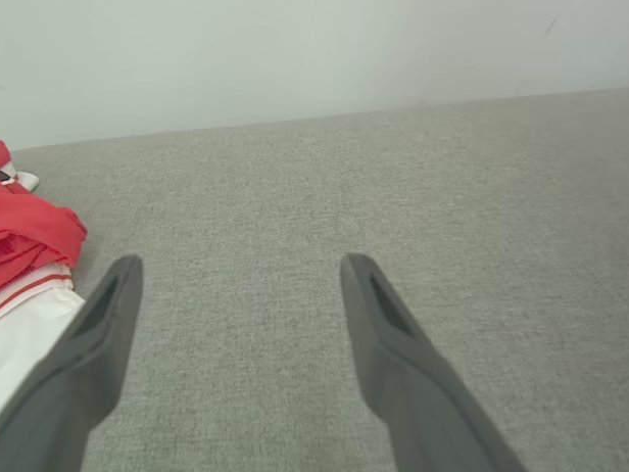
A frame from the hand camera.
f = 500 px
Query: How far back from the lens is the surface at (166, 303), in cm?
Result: Depth: 22.3 centimetres.
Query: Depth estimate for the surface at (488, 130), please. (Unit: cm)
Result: 34.5 centimetres.
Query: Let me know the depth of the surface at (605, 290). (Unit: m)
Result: Roughly 0.222 metres from the viewpoint.
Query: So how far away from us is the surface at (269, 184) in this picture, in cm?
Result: Somewhere near 30.1 centimetres.
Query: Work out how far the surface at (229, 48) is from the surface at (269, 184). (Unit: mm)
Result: 252 millimetres or so.
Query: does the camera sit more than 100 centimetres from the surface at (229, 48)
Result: Nope
